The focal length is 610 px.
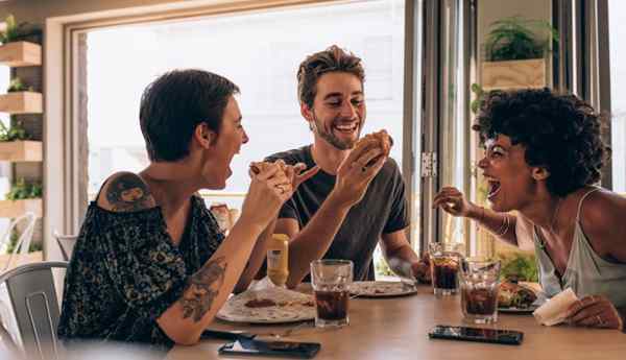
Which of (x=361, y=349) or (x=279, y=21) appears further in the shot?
(x=279, y=21)

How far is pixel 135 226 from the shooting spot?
50.2 inches

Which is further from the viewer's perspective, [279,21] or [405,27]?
[279,21]

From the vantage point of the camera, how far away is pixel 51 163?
495 cm

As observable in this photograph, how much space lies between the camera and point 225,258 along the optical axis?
1307mm

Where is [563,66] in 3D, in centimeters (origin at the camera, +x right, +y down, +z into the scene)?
(131, -60, 318)

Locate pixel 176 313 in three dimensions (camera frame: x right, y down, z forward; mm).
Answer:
(-268, 263, 1197)

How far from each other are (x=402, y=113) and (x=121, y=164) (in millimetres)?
3072

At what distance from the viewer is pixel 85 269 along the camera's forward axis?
4.43ft

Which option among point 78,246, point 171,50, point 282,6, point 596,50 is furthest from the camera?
point 171,50

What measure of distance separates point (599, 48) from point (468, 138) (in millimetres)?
757

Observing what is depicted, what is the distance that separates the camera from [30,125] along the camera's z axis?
4.98 meters

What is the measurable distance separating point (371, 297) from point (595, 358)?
63cm

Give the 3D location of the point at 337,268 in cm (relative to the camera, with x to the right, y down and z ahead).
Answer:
(5, 19, 130)

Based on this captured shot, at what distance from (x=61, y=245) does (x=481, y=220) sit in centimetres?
205

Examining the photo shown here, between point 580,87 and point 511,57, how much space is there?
415 millimetres

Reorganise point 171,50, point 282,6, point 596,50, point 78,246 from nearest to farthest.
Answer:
point 78,246 → point 596,50 → point 282,6 → point 171,50

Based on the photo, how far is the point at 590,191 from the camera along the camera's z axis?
1786 millimetres

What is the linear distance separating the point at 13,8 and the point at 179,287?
15.5ft

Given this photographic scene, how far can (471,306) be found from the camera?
1339 mm

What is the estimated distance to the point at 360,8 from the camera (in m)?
4.40

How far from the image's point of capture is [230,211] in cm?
390

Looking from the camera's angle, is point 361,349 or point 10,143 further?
point 10,143
